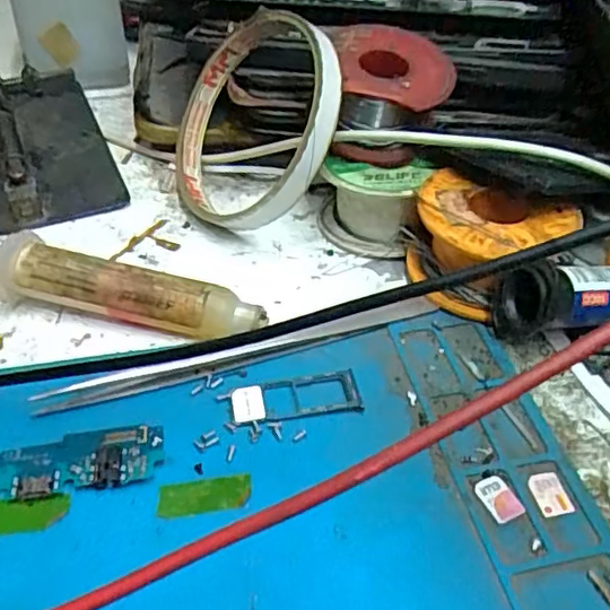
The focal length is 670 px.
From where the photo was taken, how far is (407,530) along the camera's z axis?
6.81 inches

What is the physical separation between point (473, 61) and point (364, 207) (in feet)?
0.256

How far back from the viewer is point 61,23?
13.45 inches

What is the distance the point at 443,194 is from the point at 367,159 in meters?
0.036

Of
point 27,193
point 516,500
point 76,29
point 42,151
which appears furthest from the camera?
point 76,29

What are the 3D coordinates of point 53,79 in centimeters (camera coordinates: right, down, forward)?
(-13.0, -11.6, 34.4)

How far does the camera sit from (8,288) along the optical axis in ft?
0.732

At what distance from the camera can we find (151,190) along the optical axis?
290mm

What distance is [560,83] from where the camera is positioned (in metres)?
0.261

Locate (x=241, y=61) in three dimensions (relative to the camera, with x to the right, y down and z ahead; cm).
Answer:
(-2.6, -10.1, 27.7)

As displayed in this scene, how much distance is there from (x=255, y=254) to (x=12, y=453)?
112 mm

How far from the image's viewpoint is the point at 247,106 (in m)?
0.274

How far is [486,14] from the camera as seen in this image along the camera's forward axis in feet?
0.861

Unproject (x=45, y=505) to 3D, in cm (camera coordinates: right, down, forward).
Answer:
(-6.7, 5.2, 17.4)

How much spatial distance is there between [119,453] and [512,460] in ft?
0.356

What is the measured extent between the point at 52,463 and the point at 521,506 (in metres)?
0.125

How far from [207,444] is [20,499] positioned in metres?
0.050

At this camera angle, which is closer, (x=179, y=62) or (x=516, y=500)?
(x=516, y=500)

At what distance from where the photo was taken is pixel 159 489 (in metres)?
0.179

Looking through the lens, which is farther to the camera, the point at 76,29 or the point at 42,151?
the point at 76,29

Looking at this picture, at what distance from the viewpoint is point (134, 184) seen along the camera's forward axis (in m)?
0.293

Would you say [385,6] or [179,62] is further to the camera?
[179,62]

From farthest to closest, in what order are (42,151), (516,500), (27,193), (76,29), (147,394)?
(76,29), (42,151), (27,193), (147,394), (516,500)
